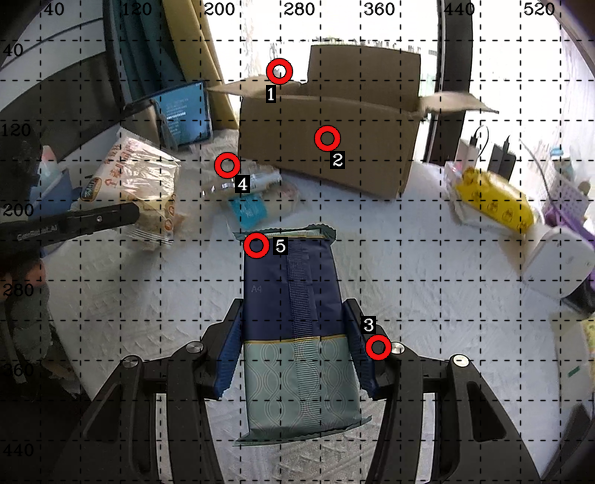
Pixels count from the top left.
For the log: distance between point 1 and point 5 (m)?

They're about 2.118 m apart.

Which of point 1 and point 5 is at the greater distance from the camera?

Point 1 is further.

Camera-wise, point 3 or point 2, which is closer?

Point 3 is closer.

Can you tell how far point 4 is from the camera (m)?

Looks like 0.408 m.

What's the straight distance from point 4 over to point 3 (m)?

The distance is about 0.414 m.

